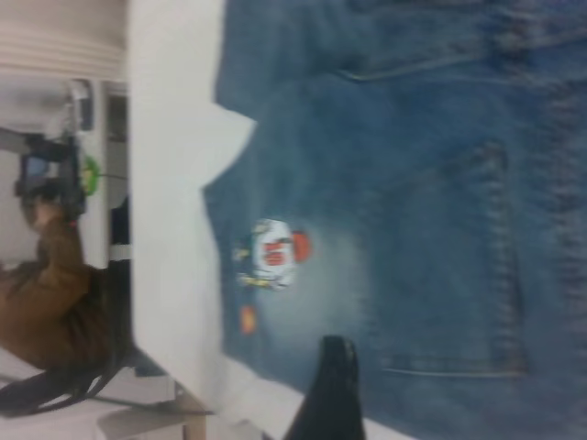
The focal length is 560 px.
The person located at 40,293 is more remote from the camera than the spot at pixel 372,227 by 1641 mm.
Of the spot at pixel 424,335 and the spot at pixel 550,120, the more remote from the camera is the spot at pixel 424,335.
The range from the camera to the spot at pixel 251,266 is 508 mm.
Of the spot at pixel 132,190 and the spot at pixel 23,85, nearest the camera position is the spot at pixel 132,190.
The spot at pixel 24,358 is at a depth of 2148 mm.
